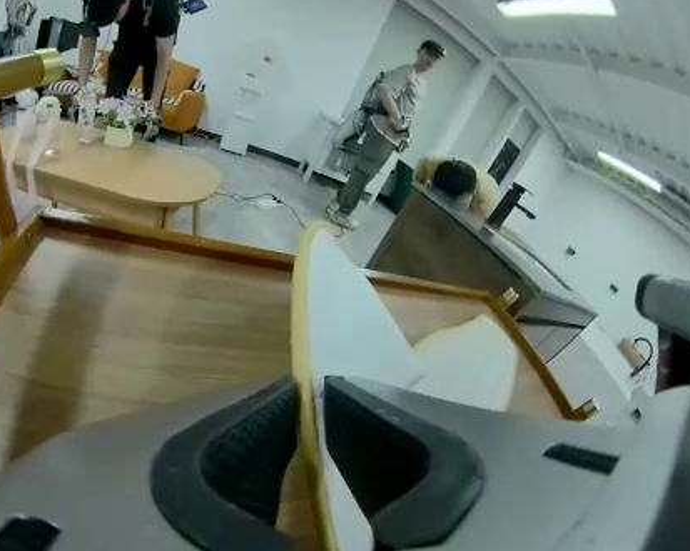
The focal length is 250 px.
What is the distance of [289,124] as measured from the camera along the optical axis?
8.559 ft

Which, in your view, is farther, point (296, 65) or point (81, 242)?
point (296, 65)

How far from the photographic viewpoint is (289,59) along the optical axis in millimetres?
2136

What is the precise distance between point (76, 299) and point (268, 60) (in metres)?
2.87

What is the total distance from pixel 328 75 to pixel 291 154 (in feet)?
3.36

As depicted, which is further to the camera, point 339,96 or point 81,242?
point 339,96

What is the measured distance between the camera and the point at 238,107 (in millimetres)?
2109

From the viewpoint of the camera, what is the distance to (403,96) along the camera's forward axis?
1.71 meters

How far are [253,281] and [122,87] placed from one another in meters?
1.65

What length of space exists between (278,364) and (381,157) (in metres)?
2.07

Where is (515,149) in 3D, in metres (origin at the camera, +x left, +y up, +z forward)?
(-3.010, 2.096, 3.753)

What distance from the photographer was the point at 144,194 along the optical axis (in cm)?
54.8

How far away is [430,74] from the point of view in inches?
106.39

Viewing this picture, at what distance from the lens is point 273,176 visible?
2359 millimetres

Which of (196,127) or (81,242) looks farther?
(196,127)

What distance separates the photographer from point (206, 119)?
2284 millimetres

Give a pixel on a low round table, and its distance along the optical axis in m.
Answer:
(124, 176), 0.556 m

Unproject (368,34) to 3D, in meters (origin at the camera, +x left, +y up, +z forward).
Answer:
(-0.363, 2.685, 2.162)
